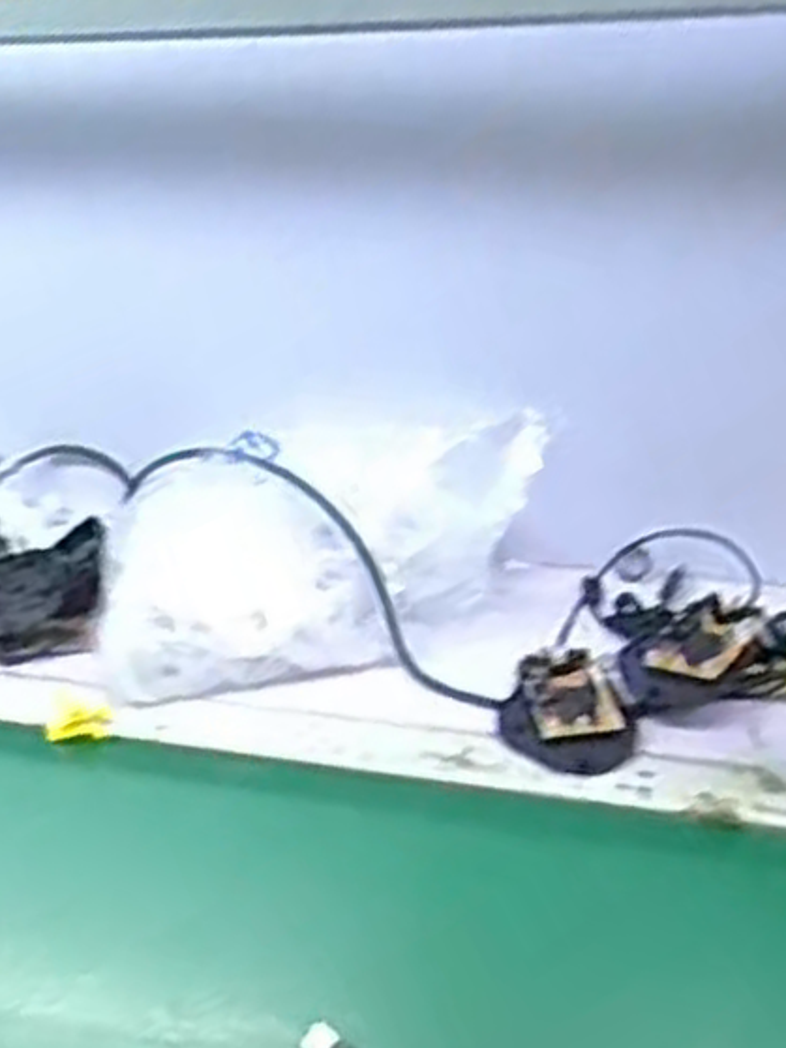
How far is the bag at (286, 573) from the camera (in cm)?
90.1
